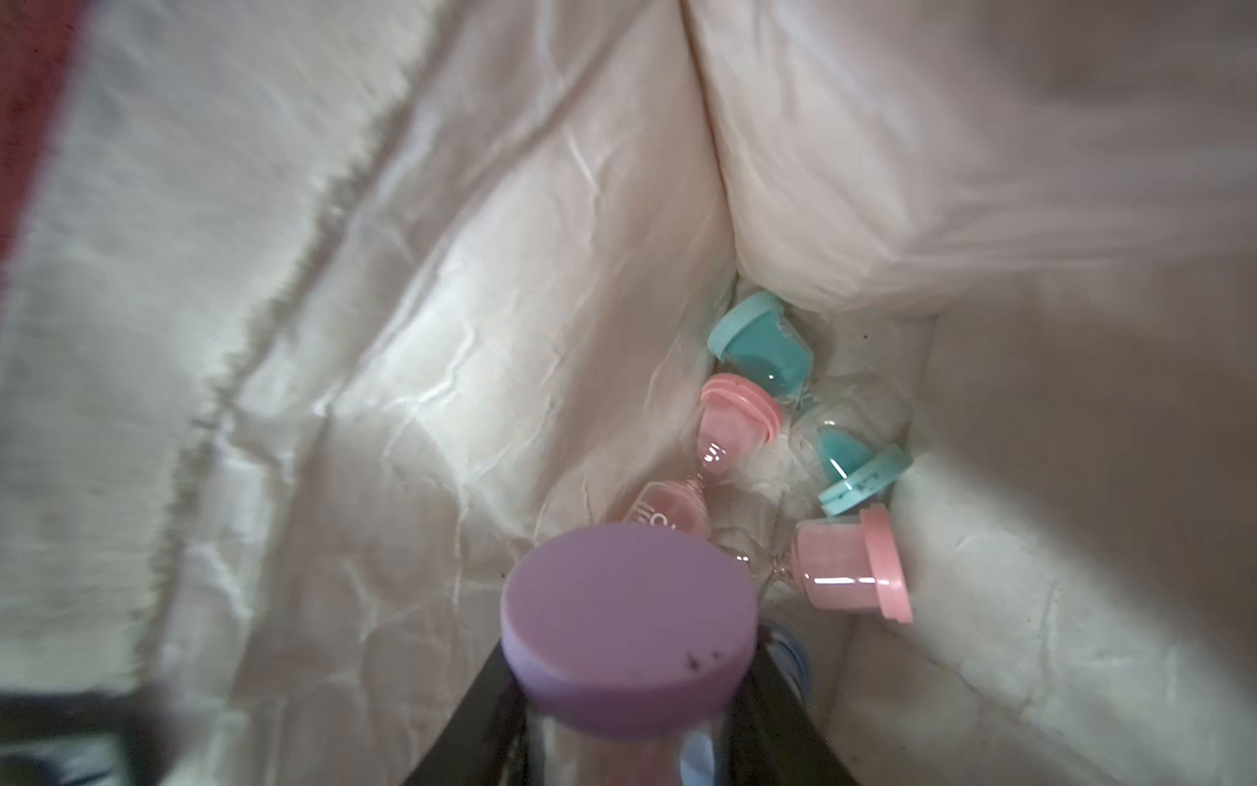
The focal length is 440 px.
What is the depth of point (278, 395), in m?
0.08
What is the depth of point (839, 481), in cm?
20.5
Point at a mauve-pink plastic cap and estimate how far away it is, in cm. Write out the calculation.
Location: (630, 615)
Opposite edges: (502, 630), (755, 630)
Size in pixels = 755 - 502 = 253 px
Actual size: about 4.0 cm
Depth = focal length * actual size / size in pixels = 440 * 4.0 / 253 = 7.0 cm
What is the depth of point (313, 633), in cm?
10.5
